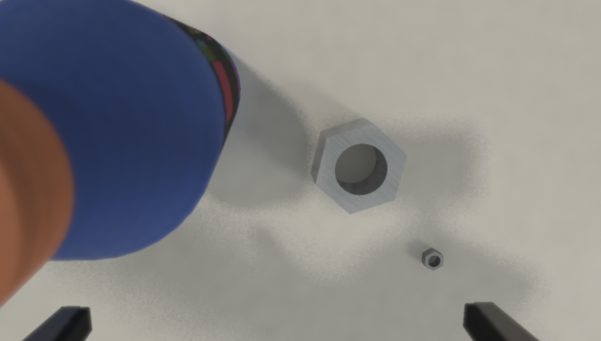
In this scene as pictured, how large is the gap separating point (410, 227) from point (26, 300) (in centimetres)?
20.6

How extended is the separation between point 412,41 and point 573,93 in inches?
3.43

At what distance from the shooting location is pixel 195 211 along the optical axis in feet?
0.744

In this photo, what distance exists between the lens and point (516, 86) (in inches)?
8.90

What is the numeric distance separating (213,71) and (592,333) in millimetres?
270

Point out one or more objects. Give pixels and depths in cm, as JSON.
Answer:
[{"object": "bottle", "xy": [14, 166], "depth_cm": 4.3}, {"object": "nut", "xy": [371, 185], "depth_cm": 21.9}]

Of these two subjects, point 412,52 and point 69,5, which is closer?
point 69,5

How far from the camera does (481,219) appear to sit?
0.795ft

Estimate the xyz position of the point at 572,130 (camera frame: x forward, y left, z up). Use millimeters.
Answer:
(235, -138, 21)

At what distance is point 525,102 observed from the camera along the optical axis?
0.750 feet

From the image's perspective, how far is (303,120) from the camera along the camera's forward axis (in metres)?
0.220

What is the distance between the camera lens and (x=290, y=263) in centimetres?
23.9

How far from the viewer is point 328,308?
0.247 metres

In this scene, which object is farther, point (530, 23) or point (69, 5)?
point (530, 23)

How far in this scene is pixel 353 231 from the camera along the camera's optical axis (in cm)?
23.7

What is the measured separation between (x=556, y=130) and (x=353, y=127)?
0.109m

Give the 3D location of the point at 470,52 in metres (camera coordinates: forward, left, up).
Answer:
(0.220, -0.082, 0.058)
